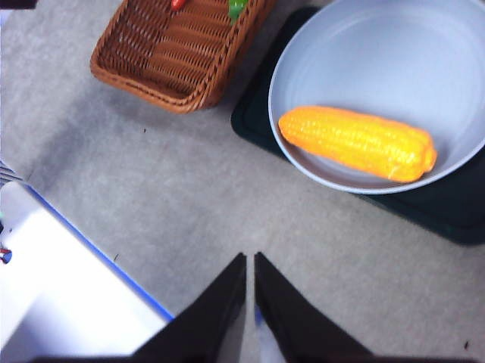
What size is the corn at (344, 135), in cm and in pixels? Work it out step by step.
Real size ≈ 13.2 cm
Opposite edges: (283, 116), (434, 163)
Size in pixels = sqrt((434 - 283)^2 + (163 - 116)^2) = 158 px
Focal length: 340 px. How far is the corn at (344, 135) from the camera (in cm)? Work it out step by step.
Distance = focal length * real size / size in pixels = 340 * 13.2 / 158 = 28.4 cm
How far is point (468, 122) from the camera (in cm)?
27.9
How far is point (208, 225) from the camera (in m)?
0.36
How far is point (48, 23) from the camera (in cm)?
61.0
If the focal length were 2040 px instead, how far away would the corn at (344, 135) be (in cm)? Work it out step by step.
Distance = focal length * real size / size in pixels = 2040 * 13.2 / 158 = 170.4 cm
